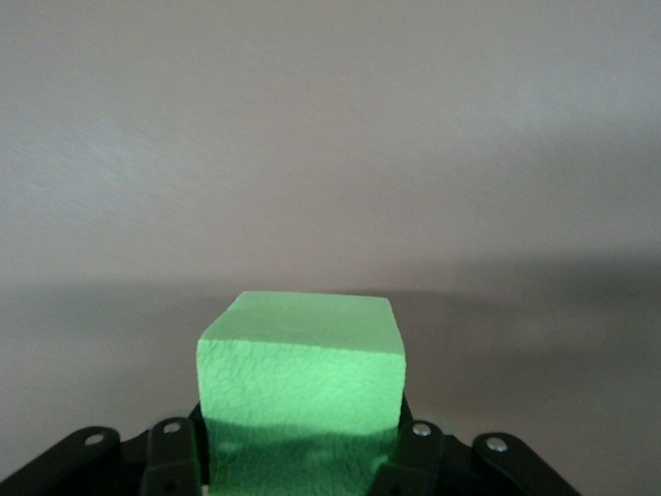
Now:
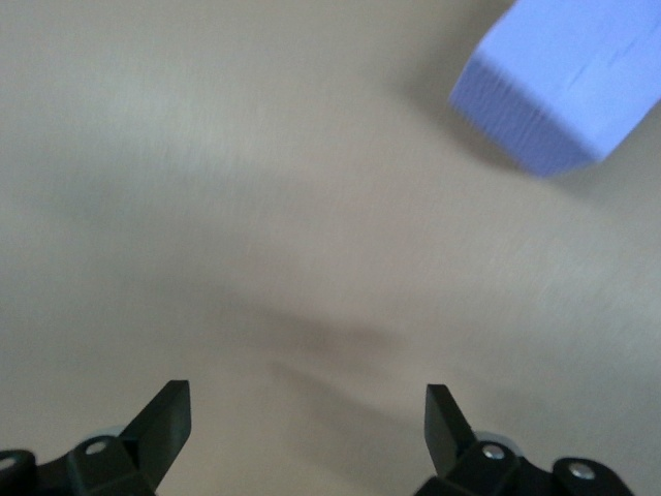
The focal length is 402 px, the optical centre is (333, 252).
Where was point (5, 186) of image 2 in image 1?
out of view
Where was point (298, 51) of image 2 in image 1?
out of view
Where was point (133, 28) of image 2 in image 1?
out of view
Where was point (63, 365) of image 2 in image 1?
out of view
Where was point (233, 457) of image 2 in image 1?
[153, 125]
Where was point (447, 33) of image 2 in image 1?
out of view
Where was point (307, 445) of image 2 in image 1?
[210, 79]
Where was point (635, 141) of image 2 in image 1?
out of view
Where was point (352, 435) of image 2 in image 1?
[244, 49]
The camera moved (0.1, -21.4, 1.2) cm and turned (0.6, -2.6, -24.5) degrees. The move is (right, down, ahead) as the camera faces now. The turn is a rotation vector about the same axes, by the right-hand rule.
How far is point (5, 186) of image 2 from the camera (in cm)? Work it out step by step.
Same point in image 1: out of view, so can't triangulate
Depth by eye ~ 22.0 cm
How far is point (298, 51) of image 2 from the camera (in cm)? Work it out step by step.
Same point in image 1: out of view, so can't triangulate
Depth by eye ~ 20.1 cm
